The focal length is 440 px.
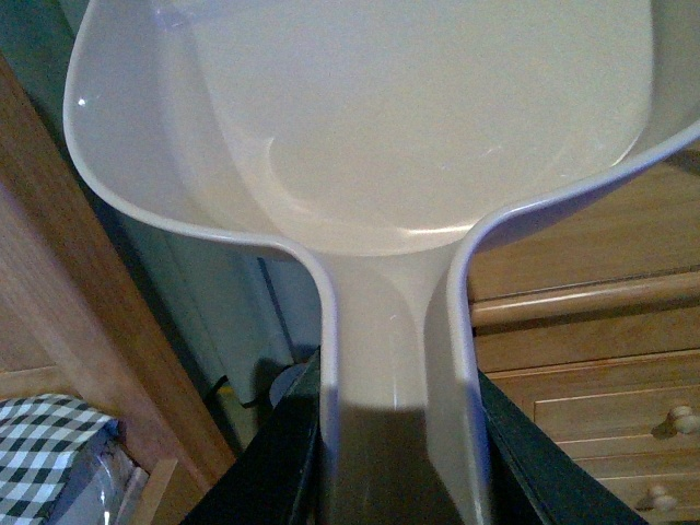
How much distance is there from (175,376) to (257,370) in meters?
0.546

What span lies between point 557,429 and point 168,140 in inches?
18.95

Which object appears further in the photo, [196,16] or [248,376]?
[248,376]

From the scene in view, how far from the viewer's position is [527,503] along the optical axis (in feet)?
0.201

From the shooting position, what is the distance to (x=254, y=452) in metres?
0.068

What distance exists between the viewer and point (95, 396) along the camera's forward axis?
41.0 cm

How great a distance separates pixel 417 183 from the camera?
17.0 centimetres

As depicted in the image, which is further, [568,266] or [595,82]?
[568,266]

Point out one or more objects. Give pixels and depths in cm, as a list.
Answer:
- cream plastic dustpan (417,130): 17.5 cm
- slanting wooden panel (66,284): 34.7 cm

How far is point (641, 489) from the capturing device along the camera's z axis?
1.742 feet

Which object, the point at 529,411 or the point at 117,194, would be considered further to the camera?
the point at 529,411

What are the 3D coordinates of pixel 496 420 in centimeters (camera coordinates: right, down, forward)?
(2.5, 2.6, 7.4)

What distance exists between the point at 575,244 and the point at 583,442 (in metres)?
0.239

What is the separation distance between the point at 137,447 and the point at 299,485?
1.508ft

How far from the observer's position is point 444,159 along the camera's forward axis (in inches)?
6.69

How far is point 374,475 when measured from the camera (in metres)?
0.081

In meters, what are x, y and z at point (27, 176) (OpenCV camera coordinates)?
(-0.238, -0.068, 0.321)

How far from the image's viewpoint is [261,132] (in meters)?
0.193
